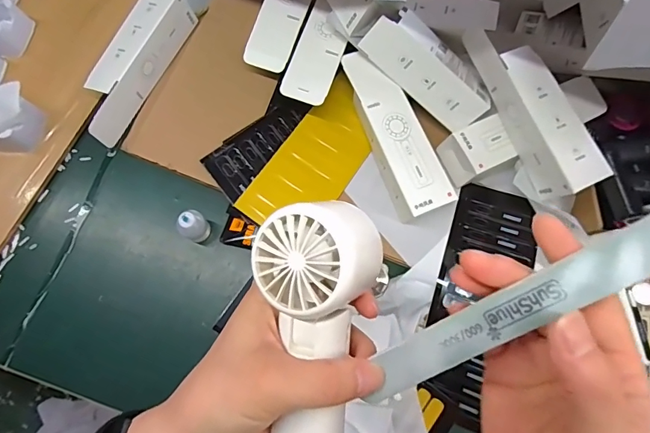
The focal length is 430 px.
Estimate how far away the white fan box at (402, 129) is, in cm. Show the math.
Edges: (356, 51), (430, 210)
Physical size ~ 24.3 cm
Size in the image = sqrt((430 - 356)**2 + (210 - 51)**2) = 175 px
Distance = focal length * physical size / size in the image = 430 * 24.3 / 175 = 59.7 cm
